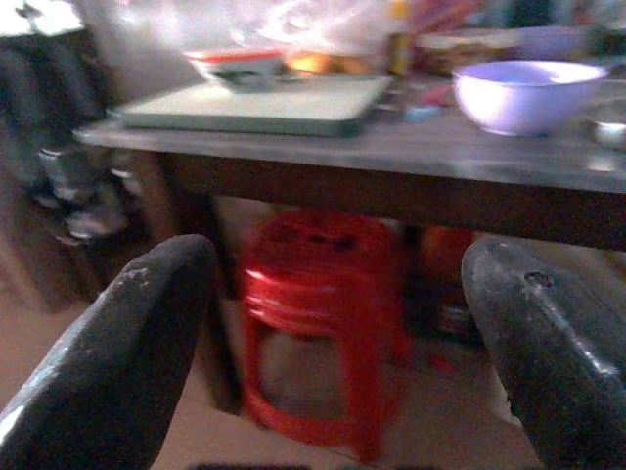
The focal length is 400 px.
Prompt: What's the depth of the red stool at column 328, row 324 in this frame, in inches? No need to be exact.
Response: 25 in

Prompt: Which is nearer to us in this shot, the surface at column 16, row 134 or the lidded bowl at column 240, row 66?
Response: the lidded bowl at column 240, row 66

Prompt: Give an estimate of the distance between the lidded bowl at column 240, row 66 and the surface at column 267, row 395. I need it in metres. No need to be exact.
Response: 0.69 m

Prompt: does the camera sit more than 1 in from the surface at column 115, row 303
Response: yes

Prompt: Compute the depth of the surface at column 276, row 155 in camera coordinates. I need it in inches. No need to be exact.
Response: 17 in

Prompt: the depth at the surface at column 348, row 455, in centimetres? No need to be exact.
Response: 81 cm

